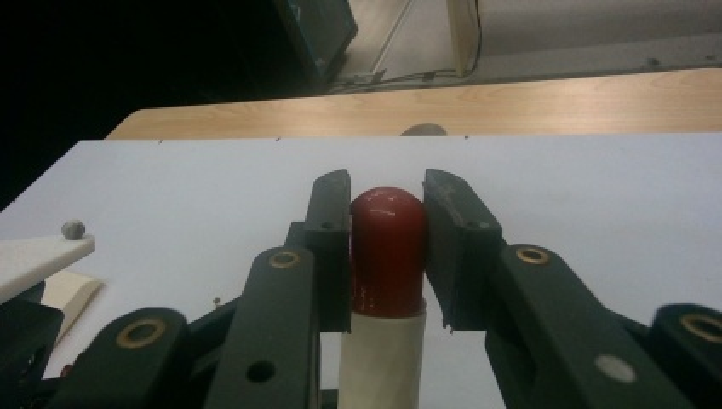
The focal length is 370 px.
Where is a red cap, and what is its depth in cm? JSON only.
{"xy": [387, 210], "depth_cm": 9.1}
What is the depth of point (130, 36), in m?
1.10
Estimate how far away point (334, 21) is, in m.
1.77
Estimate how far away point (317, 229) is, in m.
0.08
